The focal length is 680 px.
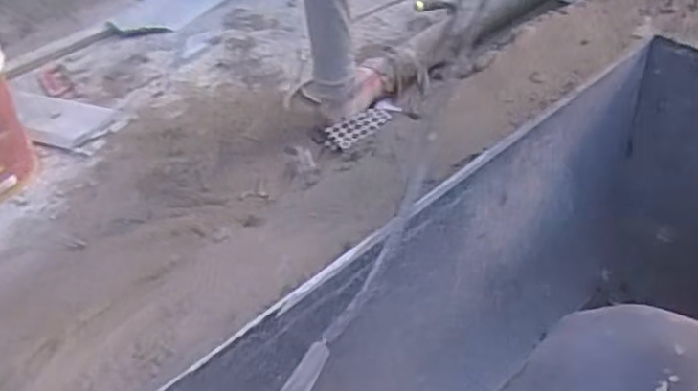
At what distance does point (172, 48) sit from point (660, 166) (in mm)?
1677

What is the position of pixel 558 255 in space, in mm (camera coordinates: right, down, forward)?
(237, 67, 762)

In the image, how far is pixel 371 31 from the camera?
194.6 centimetres

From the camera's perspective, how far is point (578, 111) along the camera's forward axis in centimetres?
60.1

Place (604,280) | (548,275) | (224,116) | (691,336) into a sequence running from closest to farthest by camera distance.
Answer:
1. (691,336)
2. (548,275)
3. (604,280)
4. (224,116)

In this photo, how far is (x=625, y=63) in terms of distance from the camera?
0.619 m

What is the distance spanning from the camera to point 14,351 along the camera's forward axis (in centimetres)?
121.5

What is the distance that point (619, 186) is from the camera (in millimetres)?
784

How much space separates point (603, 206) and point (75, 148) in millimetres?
1319

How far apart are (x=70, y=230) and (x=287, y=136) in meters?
0.517

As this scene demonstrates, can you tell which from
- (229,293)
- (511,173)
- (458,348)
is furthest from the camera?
(458,348)

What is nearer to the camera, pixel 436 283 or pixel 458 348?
pixel 436 283

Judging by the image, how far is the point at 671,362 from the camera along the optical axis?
0.354 m

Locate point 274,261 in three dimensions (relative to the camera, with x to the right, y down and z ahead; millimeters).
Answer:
(-55, 49, 505)

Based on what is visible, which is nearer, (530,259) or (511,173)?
(511,173)

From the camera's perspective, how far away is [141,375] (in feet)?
1.456

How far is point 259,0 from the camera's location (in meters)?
2.231

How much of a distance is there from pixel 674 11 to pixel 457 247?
0.372 m

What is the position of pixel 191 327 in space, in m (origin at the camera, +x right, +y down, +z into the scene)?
(-0.109, 0.091, 0.475)

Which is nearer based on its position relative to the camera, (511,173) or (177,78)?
(511,173)

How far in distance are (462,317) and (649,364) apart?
0.314 m

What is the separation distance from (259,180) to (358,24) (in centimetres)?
68.9

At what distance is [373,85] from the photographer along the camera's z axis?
1.506 m
